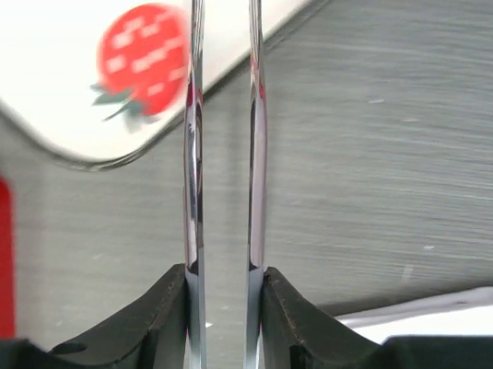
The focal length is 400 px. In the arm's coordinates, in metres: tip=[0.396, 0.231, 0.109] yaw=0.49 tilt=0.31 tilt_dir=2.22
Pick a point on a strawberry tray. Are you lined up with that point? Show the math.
Strawberry tray: at (12, 64)
Spot straight below the gripper: (233, 168)
Offset right in the image ~ -0.110 m
Offset up in the image ~ 0.057 m
Image right, in the arm's axes = (cos(yaw), sin(yaw)) = (cos(0.49), sin(0.49)) = (0.882, 0.471)
Image up, in the arm's axes = (-sin(yaw), cos(yaw)) = (-0.471, 0.882)
Move = offset right * image right + offset up * image up = -0.110 * (0.882, 0.471) + 0.057 * (-0.471, 0.882) = (-0.124, -0.002) m
Goal = tip + move = (0.396, 0.231) + (-0.124, -0.002) = (0.272, 0.229) m
Distance to move = sqrt((-0.124)**2 + (-0.002)**2) = 0.124 m
Lined up (within 0.02 m)? 0.124 >= 0.02, so no
